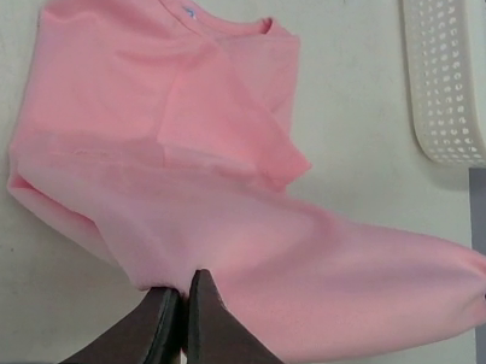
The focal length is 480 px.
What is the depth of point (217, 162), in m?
0.367
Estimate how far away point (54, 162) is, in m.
0.284
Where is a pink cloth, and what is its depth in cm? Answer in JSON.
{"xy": [186, 134], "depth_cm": 35.7}
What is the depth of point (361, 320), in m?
0.212
